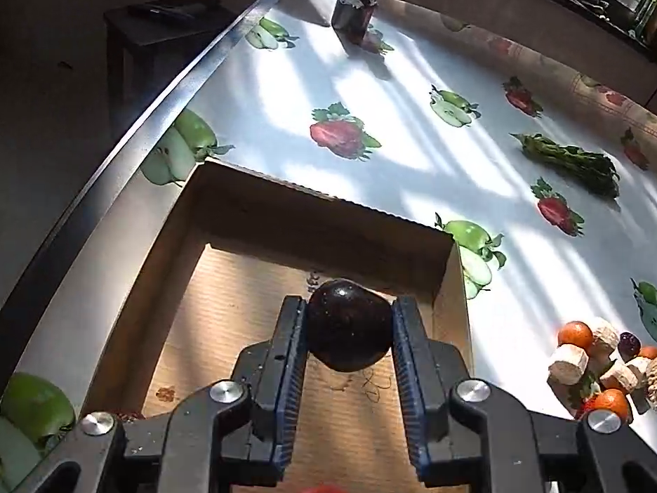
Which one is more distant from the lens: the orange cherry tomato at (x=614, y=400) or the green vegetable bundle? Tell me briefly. the green vegetable bundle
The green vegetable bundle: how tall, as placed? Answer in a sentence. It's 1.4 in tall.
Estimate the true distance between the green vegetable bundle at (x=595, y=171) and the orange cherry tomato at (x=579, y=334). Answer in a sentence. That's roughly 11.9 in.
